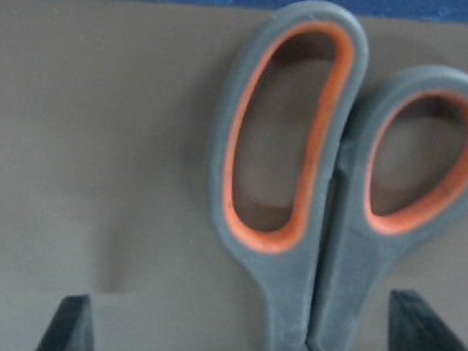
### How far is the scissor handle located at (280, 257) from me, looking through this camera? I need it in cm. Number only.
16

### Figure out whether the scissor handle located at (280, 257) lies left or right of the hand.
right

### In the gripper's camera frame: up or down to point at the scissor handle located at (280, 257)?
up

